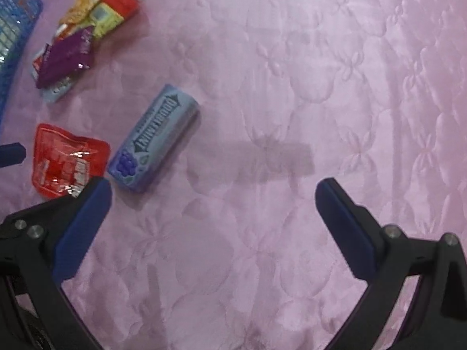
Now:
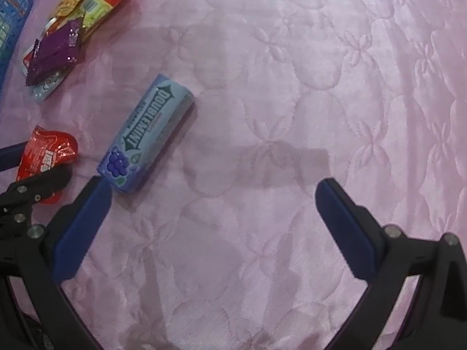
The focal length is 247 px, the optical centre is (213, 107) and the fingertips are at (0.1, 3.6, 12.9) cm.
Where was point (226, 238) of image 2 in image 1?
[225, 235]
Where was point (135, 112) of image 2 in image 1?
[144, 118]
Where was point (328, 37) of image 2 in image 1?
[323, 54]
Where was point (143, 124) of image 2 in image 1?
[152, 129]
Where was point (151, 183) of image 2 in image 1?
[156, 183]
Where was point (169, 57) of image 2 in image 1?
[176, 68]
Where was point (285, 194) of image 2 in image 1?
[279, 195]
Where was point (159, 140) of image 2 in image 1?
[166, 144]
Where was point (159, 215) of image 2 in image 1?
[163, 212]
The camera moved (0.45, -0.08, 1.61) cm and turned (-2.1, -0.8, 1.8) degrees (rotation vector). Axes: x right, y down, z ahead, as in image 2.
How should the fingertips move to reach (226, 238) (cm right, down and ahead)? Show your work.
Match in image 1: (225, 235)
Lens distortion: large, but it mostly cancels out here
Corrected for the turn = (225, 235) rotated by (2.1, 0.8, -1.8) degrees = (232, 223)
Parallax in y = 223 - 238 = -15 px
Pixels from centre = 223 - 107 = 116 px
Depth = (focal length × move down - pixels from centre × move ahead) / parallax = (247 × (-0.08) - 116 × 1.61) / (-15) = (-19.76 - 186.76) / (-15) = -206.52 / (-15) = 13.8 cm
Right of the camera ≈ 0.8 cm
Down from the camera ≈ 8.2 cm
Offset = (right, down, depth) - fingertips = (0.8, 8.2, 13.8) - (0.1, 3.6, 12.9) = (0.7, 4.6, 0.9) cm
Would the fingertips close on that exact spot? no
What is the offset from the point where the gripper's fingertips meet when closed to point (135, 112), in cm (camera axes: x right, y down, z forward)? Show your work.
Match in image 1: (144, 118)
Lens distortion: too large to triangulate
Depth ≈ 14.8 cm
Right of the camera ≈ -4.9 cm
Down from the camera ≈ 0.3 cm
Offset = (right, down, depth) - fingertips = (-4.9, 0.3, 14.8) - (0.1, 3.6, 12.9) = (-5.0, -3.3, 1.9) cm
Would the fingertips close on that exact spot? no
